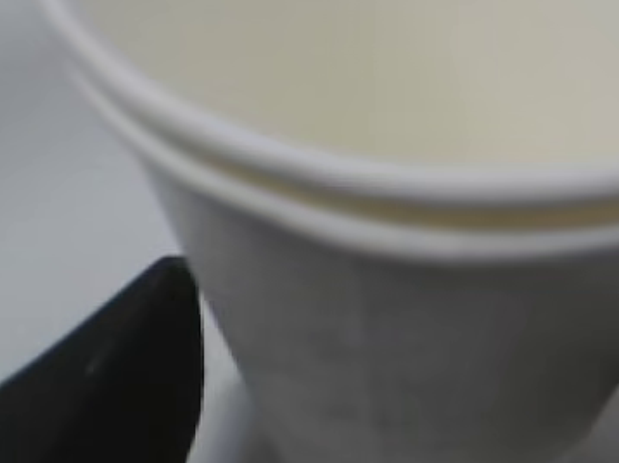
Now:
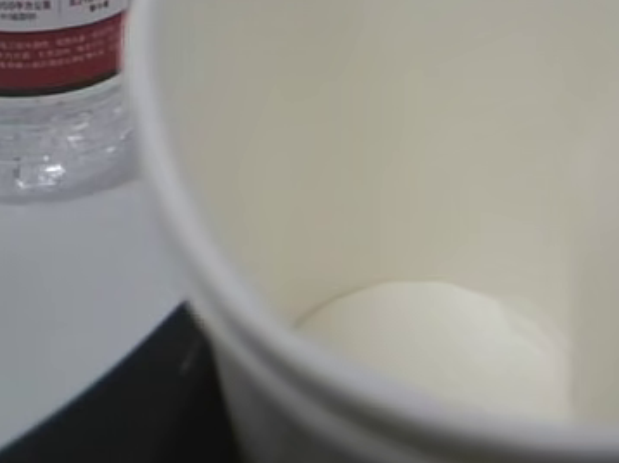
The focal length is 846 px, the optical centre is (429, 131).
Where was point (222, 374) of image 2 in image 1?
on the gripper
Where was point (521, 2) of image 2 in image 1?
out of view
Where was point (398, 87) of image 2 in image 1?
out of view
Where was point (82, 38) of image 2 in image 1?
out of view
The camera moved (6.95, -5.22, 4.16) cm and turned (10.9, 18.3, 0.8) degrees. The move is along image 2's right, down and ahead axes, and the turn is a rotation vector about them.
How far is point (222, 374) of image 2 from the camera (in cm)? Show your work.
Match in image 1: it moves with the camera, so can't triangulate
Depth ≈ 9.5 cm
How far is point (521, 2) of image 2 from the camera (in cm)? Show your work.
Match in image 1: out of view, so can't triangulate
Depth ≈ 10.6 cm
